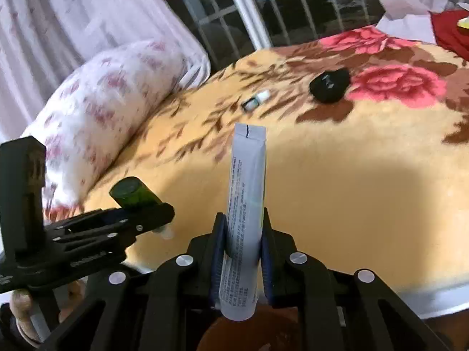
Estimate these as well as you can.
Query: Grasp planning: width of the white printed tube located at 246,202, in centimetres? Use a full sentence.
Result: From the image, the width of the white printed tube located at 246,202 is estimated at 1.8cm.
